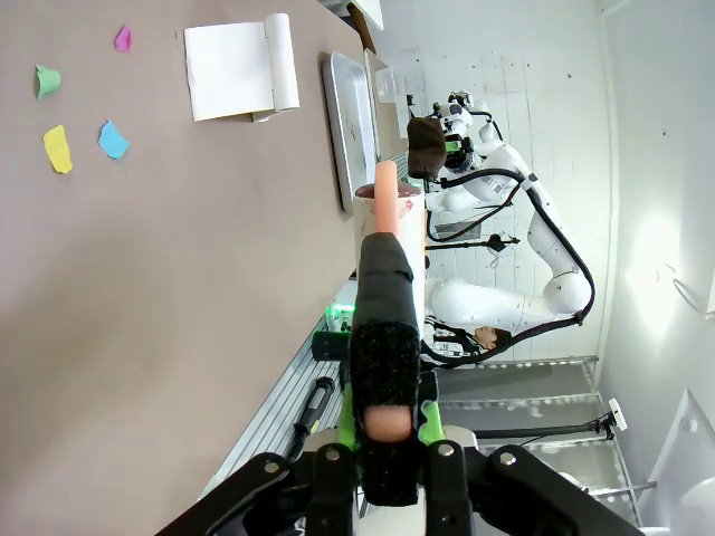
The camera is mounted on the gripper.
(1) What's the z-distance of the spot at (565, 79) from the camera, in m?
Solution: 3.31 m
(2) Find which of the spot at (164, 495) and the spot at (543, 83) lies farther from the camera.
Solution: the spot at (543, 83)
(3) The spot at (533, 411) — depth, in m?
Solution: 3.67 m
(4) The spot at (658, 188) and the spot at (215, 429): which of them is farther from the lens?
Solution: the spot at (658, 188)
